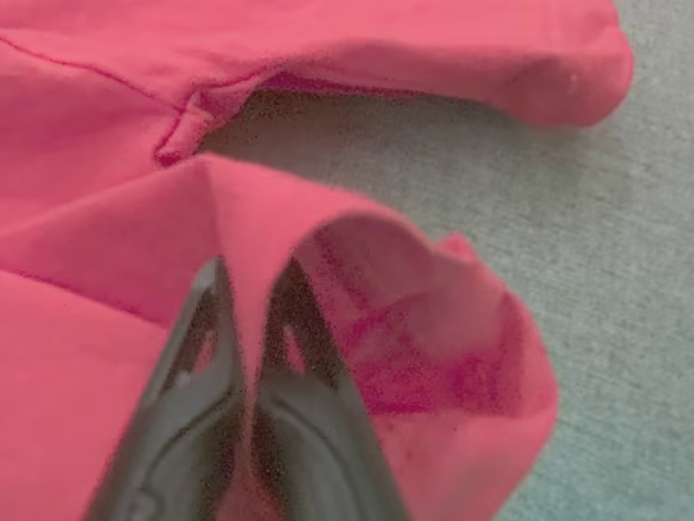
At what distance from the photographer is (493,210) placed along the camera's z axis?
0.168 meters

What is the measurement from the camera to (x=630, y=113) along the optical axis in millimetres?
199

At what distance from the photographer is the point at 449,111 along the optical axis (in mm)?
186

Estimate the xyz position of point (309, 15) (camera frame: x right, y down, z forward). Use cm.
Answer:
(-0.8, -5.4, 16.2)

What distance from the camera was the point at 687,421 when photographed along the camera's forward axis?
145mm

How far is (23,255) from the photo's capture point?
0.376ft

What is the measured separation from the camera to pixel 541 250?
0.164m

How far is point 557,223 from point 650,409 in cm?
4.3

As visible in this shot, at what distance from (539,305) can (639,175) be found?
51 millimetres

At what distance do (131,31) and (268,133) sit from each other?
38 millimetres

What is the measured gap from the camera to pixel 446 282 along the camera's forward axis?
10.9cm

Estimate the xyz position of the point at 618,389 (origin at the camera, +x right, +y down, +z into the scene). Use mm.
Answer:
(49, 23, 147)

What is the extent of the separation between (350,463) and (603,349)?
9.2 cm

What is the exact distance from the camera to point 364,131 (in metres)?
0.176

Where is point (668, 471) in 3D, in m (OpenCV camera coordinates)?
(0.054, 0.036, 0.139)

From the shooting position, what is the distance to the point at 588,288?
16.0 centimetres
